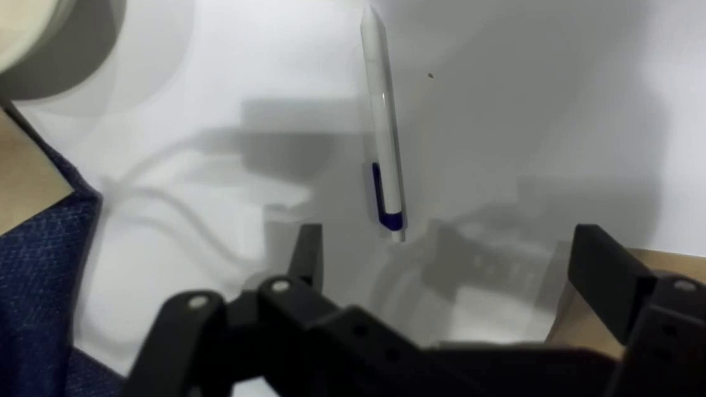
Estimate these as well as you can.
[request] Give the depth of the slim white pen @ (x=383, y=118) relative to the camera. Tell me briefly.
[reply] 27.5 centimeters from the camera.
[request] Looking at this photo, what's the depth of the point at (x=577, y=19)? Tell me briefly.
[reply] 26.4 centimeters.
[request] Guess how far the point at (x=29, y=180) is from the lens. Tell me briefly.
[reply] That's 26.4 centimeters.
